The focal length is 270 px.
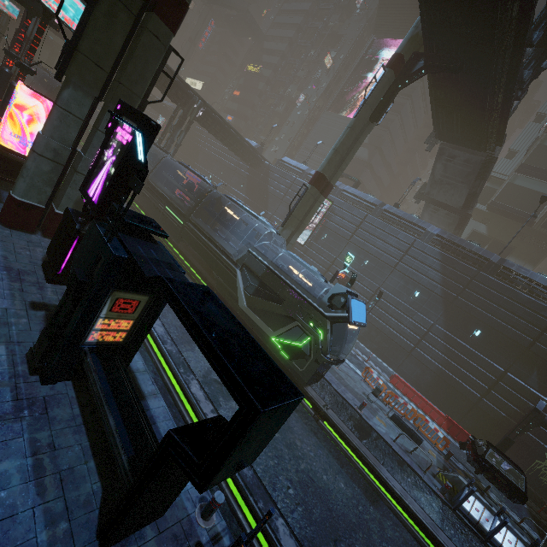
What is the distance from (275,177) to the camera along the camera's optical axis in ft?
131

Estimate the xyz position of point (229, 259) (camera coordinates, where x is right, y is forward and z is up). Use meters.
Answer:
(-2.75, 17.08, 0.88)

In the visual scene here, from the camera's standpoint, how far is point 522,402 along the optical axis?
2111 centimetres

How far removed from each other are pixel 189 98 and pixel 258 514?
3604cm

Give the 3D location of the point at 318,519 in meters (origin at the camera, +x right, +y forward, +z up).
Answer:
(1.38, 8.39, -7.54)

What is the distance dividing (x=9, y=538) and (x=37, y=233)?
10437 mm

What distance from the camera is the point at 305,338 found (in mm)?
13586

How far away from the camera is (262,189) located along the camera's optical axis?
41.0 metres

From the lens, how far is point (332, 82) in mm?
54844

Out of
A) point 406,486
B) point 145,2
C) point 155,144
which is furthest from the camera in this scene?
point 155,144

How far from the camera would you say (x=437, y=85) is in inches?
789

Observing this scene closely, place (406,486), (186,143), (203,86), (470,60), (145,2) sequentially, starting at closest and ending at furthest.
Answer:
(145,2) → (406,486) → (470,60) → (186,143) → (203,86)

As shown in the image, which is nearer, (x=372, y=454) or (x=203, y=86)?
(x=372, y=454)

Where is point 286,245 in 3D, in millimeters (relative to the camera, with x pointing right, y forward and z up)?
(1047, 21609, 2195)

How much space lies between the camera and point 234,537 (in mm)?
6395

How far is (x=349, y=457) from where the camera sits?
1181cm

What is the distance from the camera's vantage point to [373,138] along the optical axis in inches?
1893

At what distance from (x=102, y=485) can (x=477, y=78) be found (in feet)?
86.0

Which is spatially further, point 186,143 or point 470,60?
point 186,143

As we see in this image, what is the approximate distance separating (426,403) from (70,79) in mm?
26904

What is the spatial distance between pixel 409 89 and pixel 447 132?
30167 millimetres

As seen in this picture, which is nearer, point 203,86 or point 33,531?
point 33,531

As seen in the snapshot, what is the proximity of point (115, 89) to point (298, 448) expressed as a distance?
1498 cm
